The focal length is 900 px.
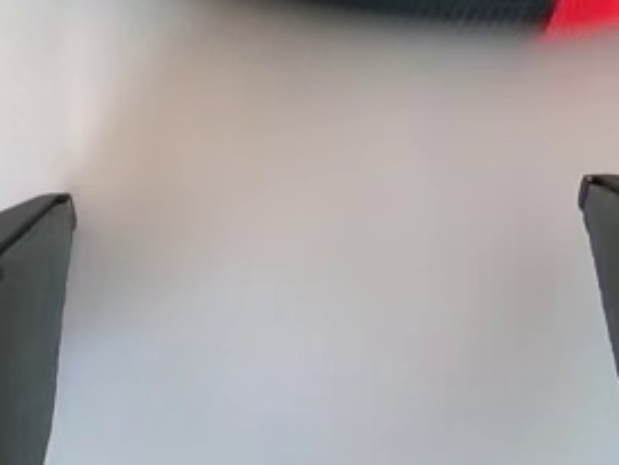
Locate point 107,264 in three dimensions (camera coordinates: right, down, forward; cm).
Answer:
(-3.0, 0.5, 13.4)

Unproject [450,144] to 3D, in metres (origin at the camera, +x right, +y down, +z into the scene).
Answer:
(0.023, -0.014, 0.147)

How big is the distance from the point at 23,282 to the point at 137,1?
0.061 metres

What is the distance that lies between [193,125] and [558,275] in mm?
62

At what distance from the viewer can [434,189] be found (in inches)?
5.68

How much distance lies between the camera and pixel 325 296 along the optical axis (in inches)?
5.43

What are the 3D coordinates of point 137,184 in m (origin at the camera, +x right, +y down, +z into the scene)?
(-0.027, -0.007, 0.138)

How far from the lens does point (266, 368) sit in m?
0.134

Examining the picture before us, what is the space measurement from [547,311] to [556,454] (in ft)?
0.070

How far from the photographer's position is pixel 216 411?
0.131 metres

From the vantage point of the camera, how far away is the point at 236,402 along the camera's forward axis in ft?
0.434

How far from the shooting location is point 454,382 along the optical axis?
13.8 centimetres

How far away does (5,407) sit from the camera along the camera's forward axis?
0.093 meters

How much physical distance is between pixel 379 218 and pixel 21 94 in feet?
0.196

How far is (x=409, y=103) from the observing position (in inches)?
5.80

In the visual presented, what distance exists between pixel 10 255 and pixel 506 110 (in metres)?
0.086

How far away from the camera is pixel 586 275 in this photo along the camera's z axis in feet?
0.476
